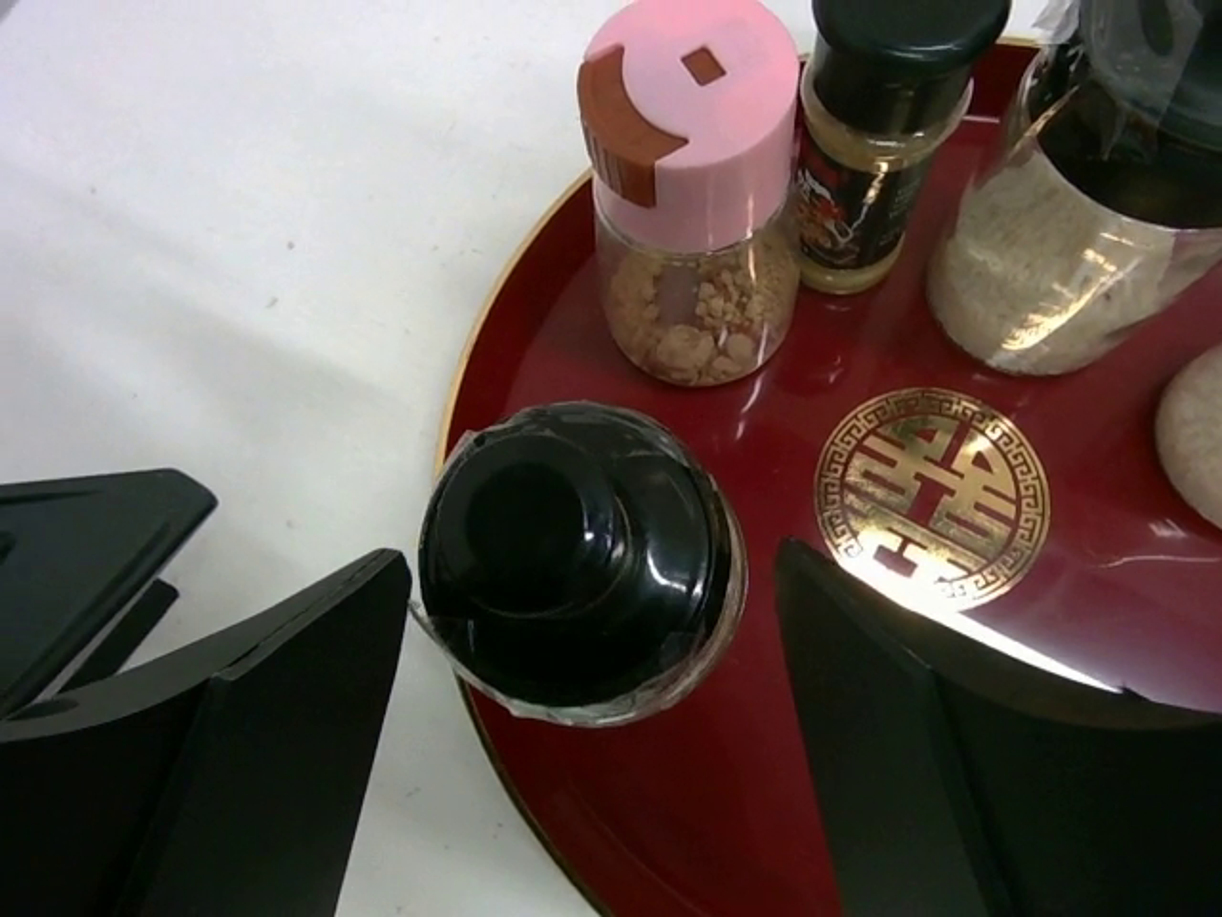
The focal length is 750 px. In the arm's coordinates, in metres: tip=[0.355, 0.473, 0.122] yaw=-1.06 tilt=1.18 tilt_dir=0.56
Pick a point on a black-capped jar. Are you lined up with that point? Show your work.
Black-capped jar: pixel (579, 554)
Where the gripper would land if lowered straight down: (589, 562)
Error right in the image ~ 0.007 m
Error up in the image ~ -0.008 m
Image right, in the arm's axes = (cos(yaw), sin(yaw)) = (cos(-1.06), sin(-1.06)) = (0.489, -0.872)
Image up, in the arm's axes = (-sin(yaw), cos(yaw)) = (0.872, 0.489)
Move = error right * image right + error up * image up = 0.007 * (0.489, -0.872) + (-0.008) * (0.872, 0.489) = (-0.004, -0.010) m
Goal = tip + move = (0.355, 0.473) + (-0.004, -0.010) = (0.351, 0.463) m
Length of the move = sqrt((-0.004)**2 + (-0.010)**2) = 0.011 m
Lined up (within 0.02 m)? 0.011 < 0.02, so yes
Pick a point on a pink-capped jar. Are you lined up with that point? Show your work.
Pink-capped jar: pixel (692, 191)
Where the gripper would land if lowered straight down: (589, 562)
Error right in the image ~ 0.023 m
Error up in the image ~ 0.074 m
Image right, in the arm's axes = (cos(yaw), sin(yaw)) = (cos(-1.06), sin(-1.06)) = (0.489, -0.872)
Image up, in the arm's axes = (-sin(yaw), cos(yaw)) = (0.872, 0.489)
Move = error right * image right + error up * image up = 0.023 * (0.489, -0.872) + 0.074 * (0.872, 0.489) = (0.076, 0.016) m
Goal = tip + move = (0.355, 0.473) + (0.076, 0.016) = (0.431, 0.489) m
Length of the move = sqrt(0.076**2 + 0.016**2) = 0.078 m
Lined up (within 0.02 m)? 0.078 >= 0.02, so no
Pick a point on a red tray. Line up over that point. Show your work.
Red tray: pixel (745, 822)
Where the gripper would land if lowered straight down: (589, 562)
Error right in the image ~ 0.029 m
Error up in the image ~ -0.060 m
Image right, in the arm's axes = (cos(yaw), sin(yaw)) = (cos(-1.06), sin(-1.06)) = (0.489, -0.872)
Image up, in the arm's axes = (-sin(yaw), cos(yaw)) = (0.872, 0.489)
Move = error right * image right + error up * image up = 0.029 * (0.489, -0.872) + (-0.060) * (0.872, 0.489) = (-0.038, -0.055) m
Goal = tip + move = (0.355, 0.473) + (-0.038, -0.055) = (0.317, 0.418) m
Length of the move = sqrt((-0.038)**2 + (-0.055)**2) = 0.067 m
Lined up before the move (within 0.02 m)? 0.067 >= 0.02, so no
